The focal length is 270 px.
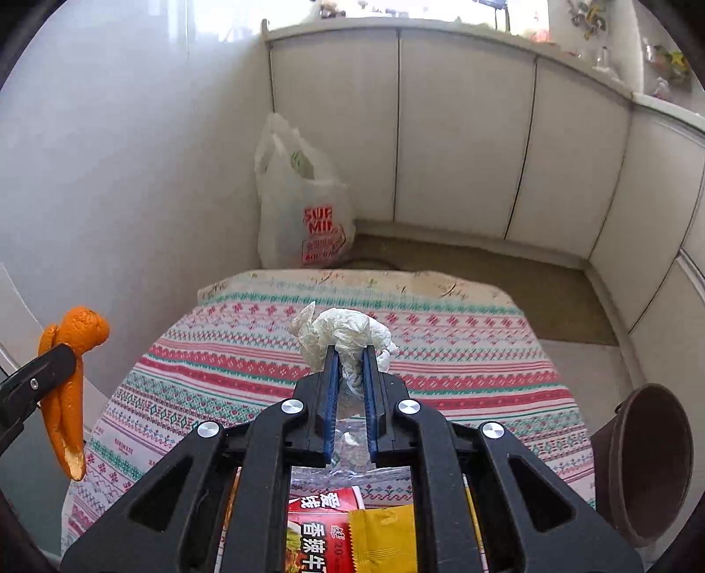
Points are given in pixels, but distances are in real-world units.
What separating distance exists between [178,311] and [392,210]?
706 millimetres

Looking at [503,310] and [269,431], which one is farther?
[503,310]

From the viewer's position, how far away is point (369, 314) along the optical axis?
373 mm

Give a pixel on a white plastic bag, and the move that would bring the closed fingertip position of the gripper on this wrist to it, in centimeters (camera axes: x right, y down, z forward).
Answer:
(300, 206), offset (-14.3, -25.5, 57.5)

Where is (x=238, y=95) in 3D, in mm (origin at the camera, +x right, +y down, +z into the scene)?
(-302, -508, 541)

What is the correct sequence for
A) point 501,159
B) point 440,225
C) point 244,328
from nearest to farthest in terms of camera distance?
1. point 244,328
2. point 501,159
3. point 440,225

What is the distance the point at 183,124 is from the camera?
41.4 cm

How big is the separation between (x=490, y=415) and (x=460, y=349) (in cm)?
9.7

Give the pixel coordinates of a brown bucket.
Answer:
[643, 459]

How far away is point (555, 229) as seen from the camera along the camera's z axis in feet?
2.426

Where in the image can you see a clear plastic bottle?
(348, 441)

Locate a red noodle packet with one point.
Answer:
(324, 529)

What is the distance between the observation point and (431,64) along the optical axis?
530 mm

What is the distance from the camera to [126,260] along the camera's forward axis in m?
0.366

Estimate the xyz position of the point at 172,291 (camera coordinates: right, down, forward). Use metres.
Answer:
(-0.392, 0.008, 0.497)

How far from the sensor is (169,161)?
0.414 m

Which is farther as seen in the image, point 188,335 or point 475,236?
point 475,236

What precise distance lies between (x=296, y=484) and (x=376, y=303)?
0.261 metres

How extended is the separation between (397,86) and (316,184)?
37.3 cm

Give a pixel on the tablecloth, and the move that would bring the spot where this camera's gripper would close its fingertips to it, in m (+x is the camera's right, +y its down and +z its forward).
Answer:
[463, 366], offset (0.133, 0.059, 0.173)

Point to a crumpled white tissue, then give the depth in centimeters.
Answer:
(342, 332), 11.8 centimeters

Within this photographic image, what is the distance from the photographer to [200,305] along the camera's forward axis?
1.436ft

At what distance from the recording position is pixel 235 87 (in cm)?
51.8
